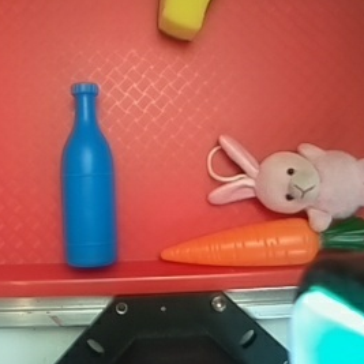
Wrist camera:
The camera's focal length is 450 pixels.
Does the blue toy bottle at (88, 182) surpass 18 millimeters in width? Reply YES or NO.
YES
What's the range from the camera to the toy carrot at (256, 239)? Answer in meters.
Around 0.281 meters.
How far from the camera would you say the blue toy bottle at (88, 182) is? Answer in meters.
Estimated at 0.277 meters.
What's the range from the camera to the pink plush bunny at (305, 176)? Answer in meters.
Roughly 0.281 meters.
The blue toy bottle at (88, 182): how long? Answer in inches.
I make the blue toy bottle at (88, 182) about 4.5 inches.
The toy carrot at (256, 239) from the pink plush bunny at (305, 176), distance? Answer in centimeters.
Close to 5.0 centimeters.
